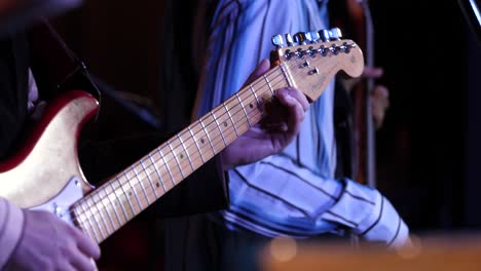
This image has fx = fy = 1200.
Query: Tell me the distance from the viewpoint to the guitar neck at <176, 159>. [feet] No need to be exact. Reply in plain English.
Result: Looking through the camera, the guitar neck at <176, 159> is about 6 ft away.
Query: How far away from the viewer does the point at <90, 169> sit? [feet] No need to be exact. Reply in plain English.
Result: The picture puts the point at <90, 169> at a depth of 6 ft.
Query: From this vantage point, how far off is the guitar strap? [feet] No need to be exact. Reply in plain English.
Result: The scene depth at the guitar strap is 6 ft.
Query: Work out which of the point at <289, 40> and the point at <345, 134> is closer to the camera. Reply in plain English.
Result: Looking at the point at <289, 40> and the point at <345, 134>, what sits nearer the lens is the point at <289, 40>.
